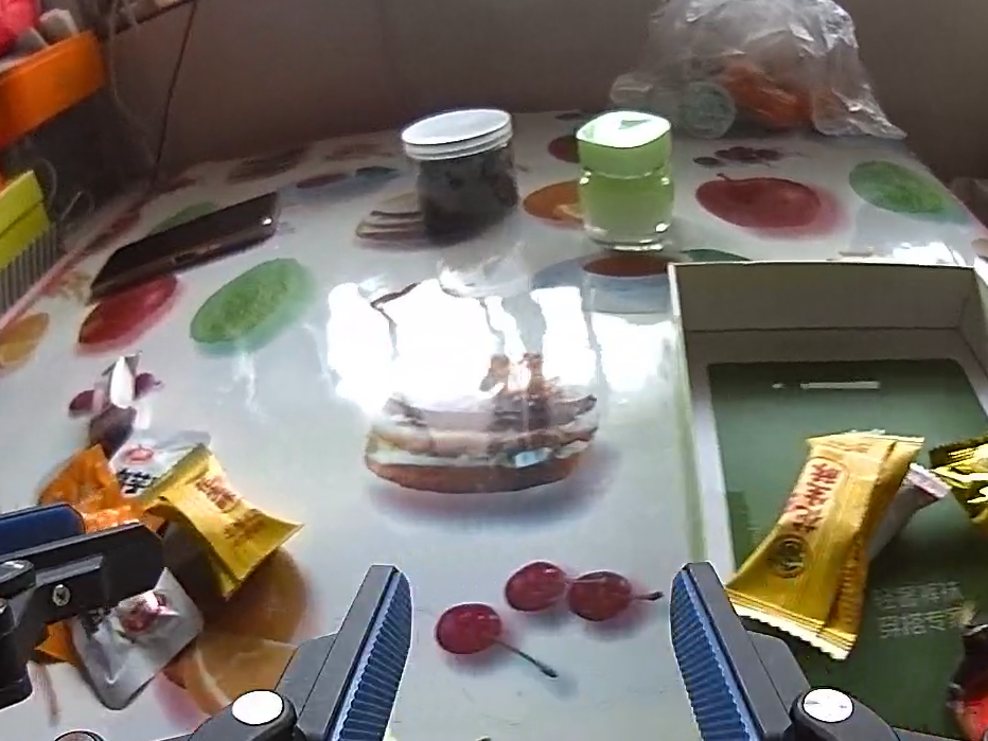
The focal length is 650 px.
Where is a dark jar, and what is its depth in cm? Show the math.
Location: (462, 173)
Edge pixels: (415, 186), (512, 161)
Size in the image = sqrt((512 - 415)^2 + (186 - 161)^2) = 100 px
True size: about 6.4 cm
Distance from the camera = focal length * true size / size in the image = 650 * 6.4 / 100 = 41.6 cm
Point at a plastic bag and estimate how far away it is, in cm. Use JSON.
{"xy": [751, 19], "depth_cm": 40.7}
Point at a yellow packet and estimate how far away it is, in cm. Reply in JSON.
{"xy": [825, 539], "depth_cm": 15.6}
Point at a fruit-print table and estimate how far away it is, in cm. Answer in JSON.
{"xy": [348, 369], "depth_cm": 30.3}
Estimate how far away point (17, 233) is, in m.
0.473
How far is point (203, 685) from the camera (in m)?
0.185
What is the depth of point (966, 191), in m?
0.550
